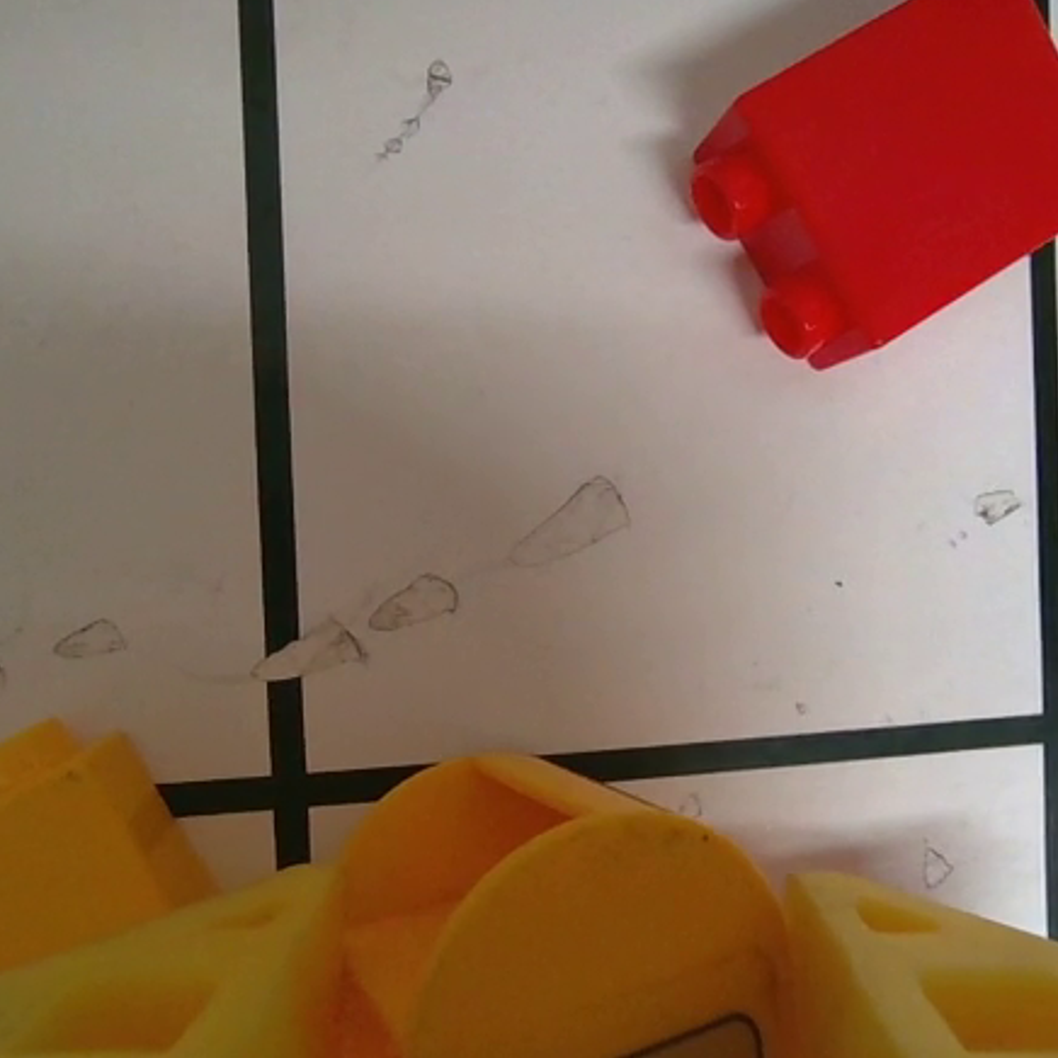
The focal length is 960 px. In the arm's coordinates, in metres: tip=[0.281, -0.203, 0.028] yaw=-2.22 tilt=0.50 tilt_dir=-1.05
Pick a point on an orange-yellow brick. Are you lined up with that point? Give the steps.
Orange-yellow brick: at (69, 855)
Going straight down, the gripper lands at: (568, 918)
Offset right in the image ≈ -0.048 m
Offset up in the image ≈ 0.005 m
Image right, in the arm's axes = (cos(yaw), sin(yaw)) = (cos(-2.22), sin(-2.22)) = (-0.605, -0.797)
Image up, in the arm's axes = (-sin(yaw), cos(yaw)) = (0.797, -0.605)
Move = offset right × image right + offset up × image up = -0.048 × (-0.605, -0.797) + 0.005 × (0.797, -0.605) = (0.033, 0.035) m
New position = tip + move = (0.281, -0.203) + (0.033, 0.035) = (0.314, -0.168) m
Length of the move = √(0.033² + 0.035²) = 0.048 m
Lined up (within 0.02 m)? 0.048 ≥ 0.02, so no
